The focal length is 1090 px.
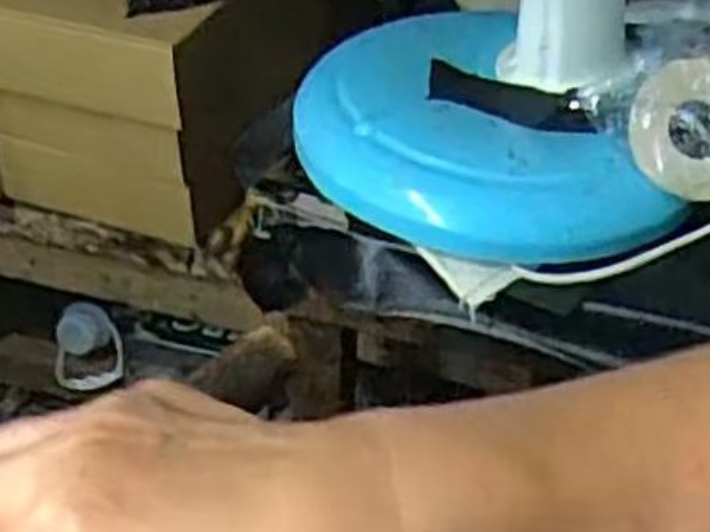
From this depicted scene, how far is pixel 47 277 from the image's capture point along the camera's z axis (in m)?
1.101

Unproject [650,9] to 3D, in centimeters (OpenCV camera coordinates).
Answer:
(20.1, -17.5, 72.6)

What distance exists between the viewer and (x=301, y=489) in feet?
0.957

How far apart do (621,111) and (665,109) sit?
0.029 meters

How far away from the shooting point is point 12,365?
125.7cm

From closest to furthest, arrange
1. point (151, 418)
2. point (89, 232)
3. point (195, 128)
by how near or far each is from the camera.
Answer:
point (151, 418)
point (195, 128)
point (89, 232)

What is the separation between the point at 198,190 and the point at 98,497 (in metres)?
0.674

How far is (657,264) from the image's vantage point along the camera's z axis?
63.6 cm

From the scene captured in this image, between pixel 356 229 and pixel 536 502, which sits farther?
pixel 356 229

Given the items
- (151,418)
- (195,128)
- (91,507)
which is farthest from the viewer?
(195,128)

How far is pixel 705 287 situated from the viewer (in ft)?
2.116

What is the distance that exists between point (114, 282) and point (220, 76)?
273 millimetres

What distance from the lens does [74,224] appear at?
1048mm

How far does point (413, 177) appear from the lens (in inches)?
26.92

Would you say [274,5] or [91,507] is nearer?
[91,507]

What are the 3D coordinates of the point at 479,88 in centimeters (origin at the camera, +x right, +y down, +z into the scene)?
(8.7, -12.5, 76.0)

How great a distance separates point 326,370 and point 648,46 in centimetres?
32.8

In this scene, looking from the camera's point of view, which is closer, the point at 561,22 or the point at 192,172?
the point at 561,22

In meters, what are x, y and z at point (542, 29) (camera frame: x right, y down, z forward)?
(0.134, -0.169, 0.767)

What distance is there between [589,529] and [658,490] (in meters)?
0.025

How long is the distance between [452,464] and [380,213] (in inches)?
15.43

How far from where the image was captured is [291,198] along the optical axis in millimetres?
730

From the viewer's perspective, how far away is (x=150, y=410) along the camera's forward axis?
31.2 cm
